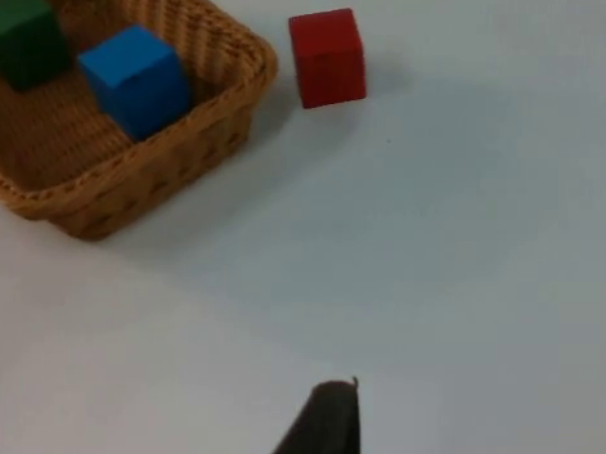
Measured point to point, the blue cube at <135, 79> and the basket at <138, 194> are 8 cm apart.
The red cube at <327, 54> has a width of 5 cm.
